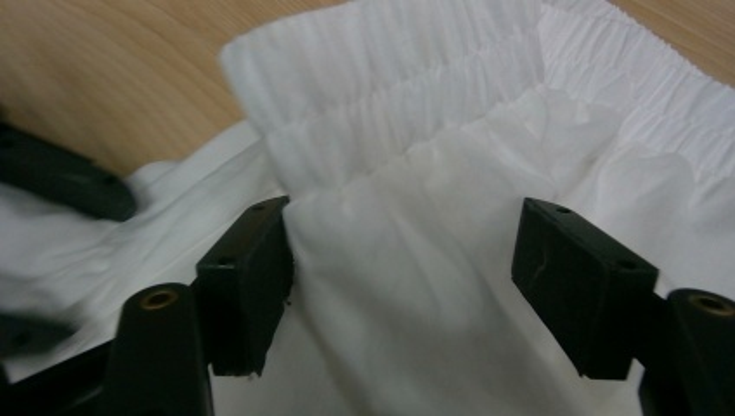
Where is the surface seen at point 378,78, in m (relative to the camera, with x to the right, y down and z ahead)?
(0.005, -0.053, 0.155)

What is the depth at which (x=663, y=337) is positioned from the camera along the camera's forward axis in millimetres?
67

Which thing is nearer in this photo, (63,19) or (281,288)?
(281,288)

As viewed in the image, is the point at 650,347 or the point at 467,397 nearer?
the point at 650,347

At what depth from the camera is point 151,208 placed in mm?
124

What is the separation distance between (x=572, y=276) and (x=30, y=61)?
234 millimetres

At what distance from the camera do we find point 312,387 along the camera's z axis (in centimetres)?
9.4

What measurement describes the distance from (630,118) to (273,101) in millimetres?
166

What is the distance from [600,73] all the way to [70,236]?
0.757 ft

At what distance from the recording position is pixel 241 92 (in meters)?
0.131

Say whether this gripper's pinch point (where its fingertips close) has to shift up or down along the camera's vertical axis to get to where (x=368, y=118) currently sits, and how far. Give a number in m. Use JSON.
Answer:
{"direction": "up", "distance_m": 0.042}

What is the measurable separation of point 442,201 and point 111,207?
10.9cm

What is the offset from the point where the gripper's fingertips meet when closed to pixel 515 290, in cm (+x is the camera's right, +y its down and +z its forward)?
(3.8, 1.9, 0.6)

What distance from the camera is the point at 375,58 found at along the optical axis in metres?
0.153

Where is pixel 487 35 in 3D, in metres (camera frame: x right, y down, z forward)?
(0.056, -0.080, 0.175)

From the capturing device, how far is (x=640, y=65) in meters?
0.186

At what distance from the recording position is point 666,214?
155mm

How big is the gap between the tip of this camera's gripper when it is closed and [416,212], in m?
0.024

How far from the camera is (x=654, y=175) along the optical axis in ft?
0.534

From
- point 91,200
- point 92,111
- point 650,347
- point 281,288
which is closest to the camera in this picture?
point 650,347

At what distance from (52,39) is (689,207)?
299mm

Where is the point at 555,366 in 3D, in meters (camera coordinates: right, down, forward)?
(0.051, 0.043, 0.101)

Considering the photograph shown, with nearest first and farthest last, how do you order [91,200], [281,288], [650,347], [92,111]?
[650,347], [281,288], [91,200], [92,111]

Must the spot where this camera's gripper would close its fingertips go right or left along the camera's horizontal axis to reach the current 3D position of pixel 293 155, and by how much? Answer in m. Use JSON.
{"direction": "left", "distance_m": 0.034}

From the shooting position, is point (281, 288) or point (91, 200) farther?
point (91, 200)

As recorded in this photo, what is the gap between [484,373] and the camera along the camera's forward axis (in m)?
0.100

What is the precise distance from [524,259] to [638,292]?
0.124 feet
